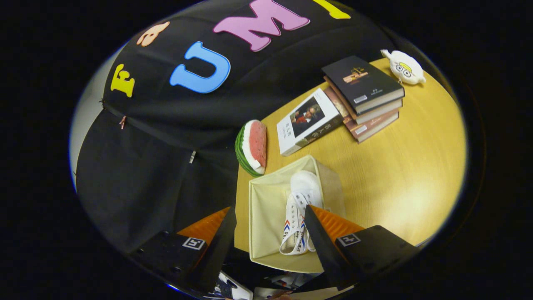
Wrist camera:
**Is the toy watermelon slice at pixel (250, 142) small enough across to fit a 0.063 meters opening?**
No.

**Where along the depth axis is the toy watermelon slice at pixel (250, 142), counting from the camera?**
0.592 meters.

